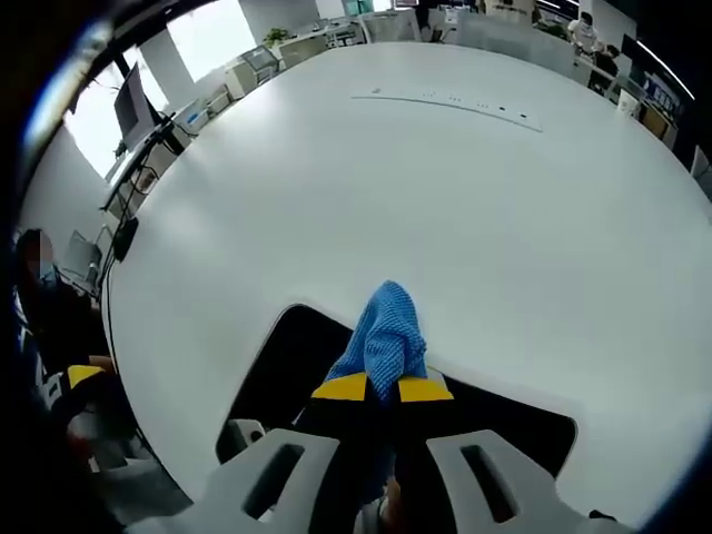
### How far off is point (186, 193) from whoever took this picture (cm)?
28.1 cm

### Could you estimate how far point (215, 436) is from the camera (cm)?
12.0 cm

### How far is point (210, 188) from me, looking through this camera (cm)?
26.1 cm

